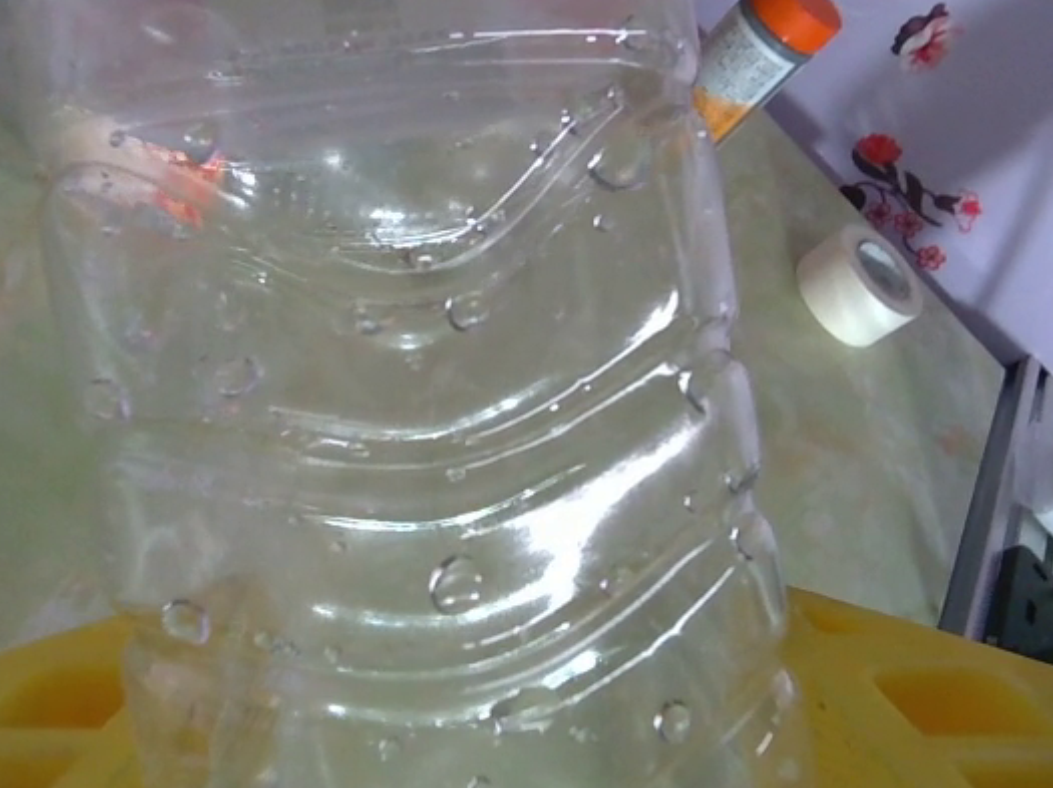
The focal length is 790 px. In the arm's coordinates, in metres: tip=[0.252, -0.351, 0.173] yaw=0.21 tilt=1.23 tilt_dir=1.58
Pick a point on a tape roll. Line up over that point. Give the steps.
Tape roll: at (859, 285)
Where the gripper would land: (506, 572)
Gap right in the picture ≈ 0.291 m
Gap up in the picture ≈ 0.262 m
Picture right, in the arm's axes = (cos(yaw), sin(yaw)) = (cos(0.21), sin(0.21)) = (0.978, 0.208)
Picture up, in the arm's axes = (-sin(yaw), cos(yaw)) = (-0.208, 0.978)
Move = gap right × picture right + gap up × picture up = 0.291 × (0.978, 0.208) + 0.262 × (-0.208, 0.978) = (0.230, 0.317) m
Goal = tip + move = (0.252, -0.351) + (0.230, 0.317) = (0.482, -0.034) m
Length of the move = √(0.230² + 0.317²) = 0.392 m
Lined up already (within 0.02 m)? 0.392 ≥ 0.02, so no
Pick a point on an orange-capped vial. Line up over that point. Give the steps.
Orange-capped vial: at (763, 47)
Where the gripper would land: (506, 572)
Gap right in the picture ≈ 0.189 m
Gap up in the picture ≈ 0.348 m
Picture right, in the arm's axes = (cos(yaw), sin(yaw)) = (cos(0.21), sin(0.21)) = (0.978, 0.208)
Picture up, in the arm's axes = (-sin(yaw), cos(yaw)) = (-0.208, 0.978)
Move = gap right × picture right + gap up × picture up = 0.189 × (0.978, 0.208) + 0.348 × (-0.208, 0.978) = (0.112, 0.380) m
Goal = tip + move = (0.252, -0.351) + (0.112, 0.380) = (0.364, 0.029) m
Length of the move = √(0.112² + 0.380²) = 0.396 m
Lined up already (within 0.02 m)? 0.396 ≥ 0.02, so no
